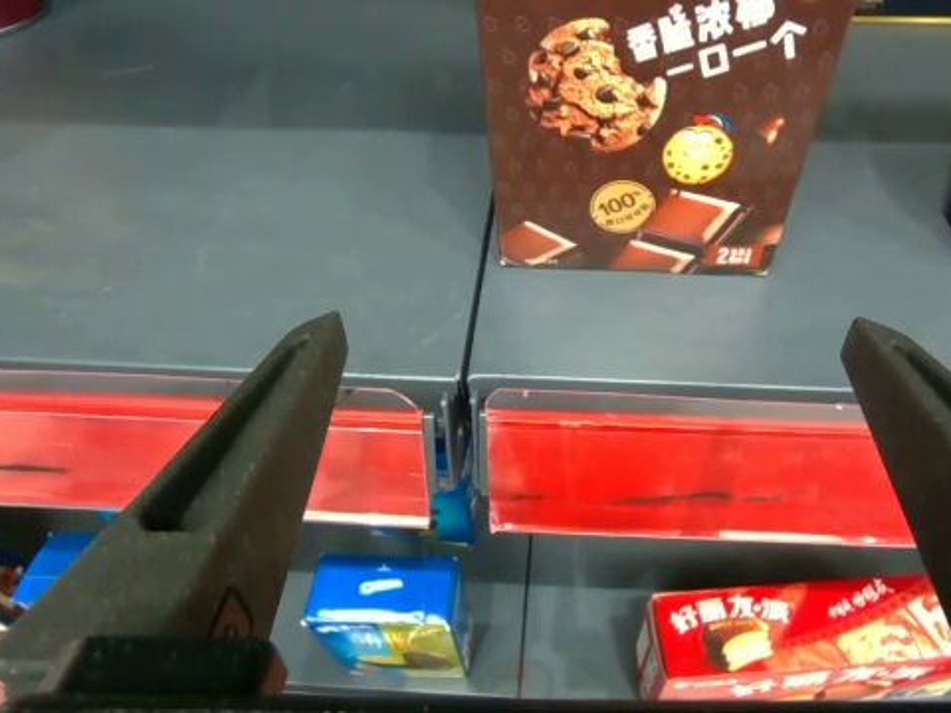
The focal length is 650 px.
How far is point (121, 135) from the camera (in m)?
0.274
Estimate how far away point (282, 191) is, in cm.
25.0
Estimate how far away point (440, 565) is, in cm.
45.4
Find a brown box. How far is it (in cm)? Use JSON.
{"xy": [656, 129], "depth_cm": 18.5}
